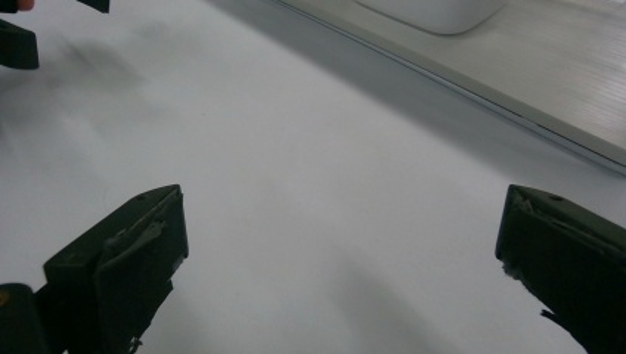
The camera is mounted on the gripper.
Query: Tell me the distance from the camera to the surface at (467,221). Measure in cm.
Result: 16.9 cm
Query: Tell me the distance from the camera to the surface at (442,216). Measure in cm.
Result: 17.2 cm
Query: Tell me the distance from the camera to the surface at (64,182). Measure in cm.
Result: 20.9 cm
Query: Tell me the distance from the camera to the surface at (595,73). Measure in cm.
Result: 20.8 cm
